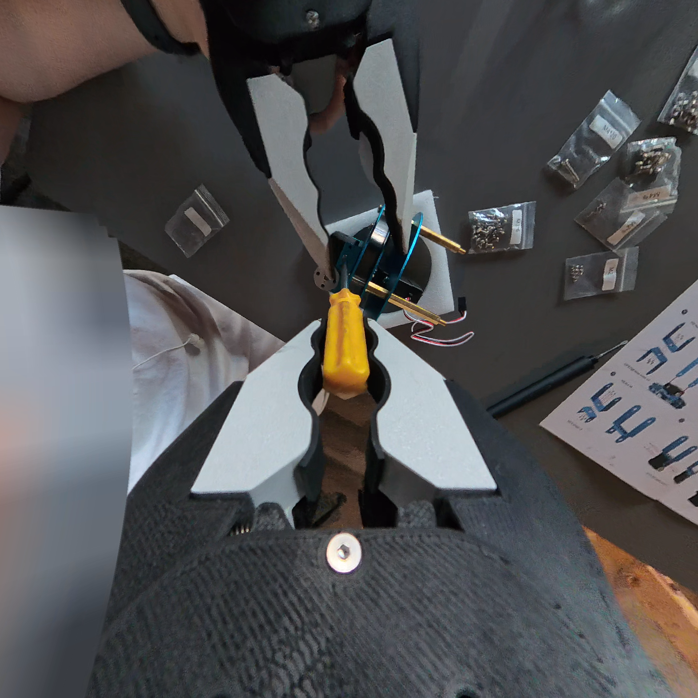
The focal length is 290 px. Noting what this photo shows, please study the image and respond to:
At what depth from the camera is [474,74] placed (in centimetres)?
24.0

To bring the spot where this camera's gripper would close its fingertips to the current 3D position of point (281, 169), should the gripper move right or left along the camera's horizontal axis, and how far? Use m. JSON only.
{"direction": "left", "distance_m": 0.034}

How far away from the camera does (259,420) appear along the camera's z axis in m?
0.08

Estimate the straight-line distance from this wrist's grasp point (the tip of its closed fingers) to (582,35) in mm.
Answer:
303

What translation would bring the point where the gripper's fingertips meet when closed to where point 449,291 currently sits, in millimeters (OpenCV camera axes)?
(107, -47, 152)

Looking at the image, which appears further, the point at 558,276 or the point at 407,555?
the point at 558,276

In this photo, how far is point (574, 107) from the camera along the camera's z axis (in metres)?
0.24

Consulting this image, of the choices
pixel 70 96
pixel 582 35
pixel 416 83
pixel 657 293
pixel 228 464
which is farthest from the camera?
pixel 657 293

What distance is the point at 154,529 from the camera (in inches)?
2.26

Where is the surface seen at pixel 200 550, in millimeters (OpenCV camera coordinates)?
(-26, 35, 51)

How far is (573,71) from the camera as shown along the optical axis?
23.5 centimetres

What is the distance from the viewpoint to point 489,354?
1.079 feet

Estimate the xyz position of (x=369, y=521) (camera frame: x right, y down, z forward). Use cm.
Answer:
(4.2, 34.6, 58.9)

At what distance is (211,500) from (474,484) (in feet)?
0.19

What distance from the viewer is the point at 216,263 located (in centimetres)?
31.0

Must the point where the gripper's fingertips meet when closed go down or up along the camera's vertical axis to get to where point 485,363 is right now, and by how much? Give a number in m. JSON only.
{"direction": "down", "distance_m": 0.030}

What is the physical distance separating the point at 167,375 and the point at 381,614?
0.32m

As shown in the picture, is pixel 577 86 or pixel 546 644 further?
pixel 577 86

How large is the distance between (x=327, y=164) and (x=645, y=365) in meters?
0.40

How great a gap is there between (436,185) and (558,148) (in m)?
0.10

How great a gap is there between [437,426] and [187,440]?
2.57 inches

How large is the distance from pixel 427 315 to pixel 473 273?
129 mm

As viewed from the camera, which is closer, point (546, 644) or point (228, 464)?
point (546, 644)

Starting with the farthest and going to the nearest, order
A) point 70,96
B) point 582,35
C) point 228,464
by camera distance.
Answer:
1. point 70,96
2. point 582,35
3. point 228,464

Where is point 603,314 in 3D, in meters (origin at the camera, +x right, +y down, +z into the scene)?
(0.264, -0.036, 0.304)

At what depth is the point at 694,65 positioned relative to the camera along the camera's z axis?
228 millimetres

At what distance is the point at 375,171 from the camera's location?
17.1 centimetres
